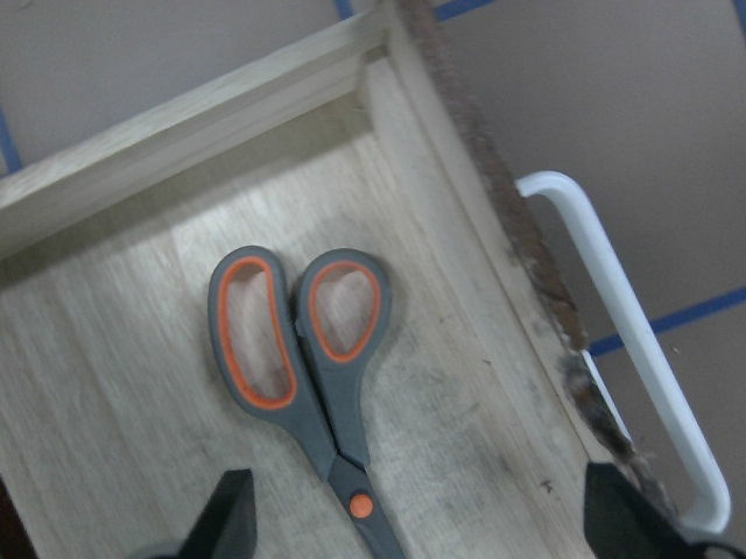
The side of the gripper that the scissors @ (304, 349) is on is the left.
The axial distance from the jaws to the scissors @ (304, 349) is 0.075 m.
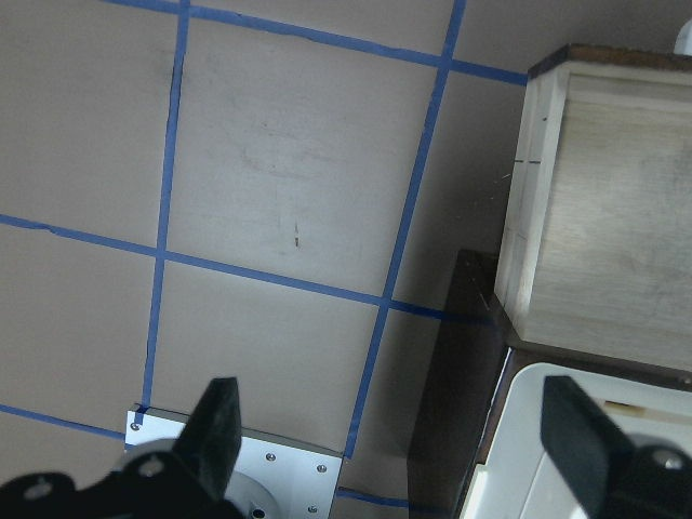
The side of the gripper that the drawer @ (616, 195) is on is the right.
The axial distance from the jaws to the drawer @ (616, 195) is 0.213 m.
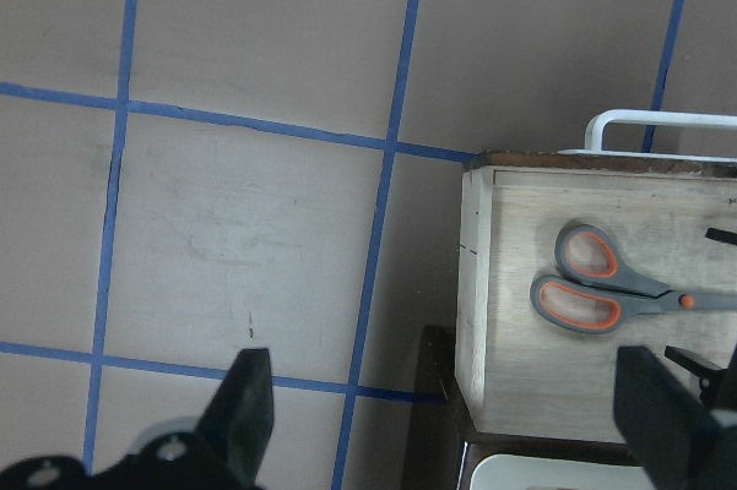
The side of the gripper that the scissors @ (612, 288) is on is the right.
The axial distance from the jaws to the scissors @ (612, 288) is 0.260 m.
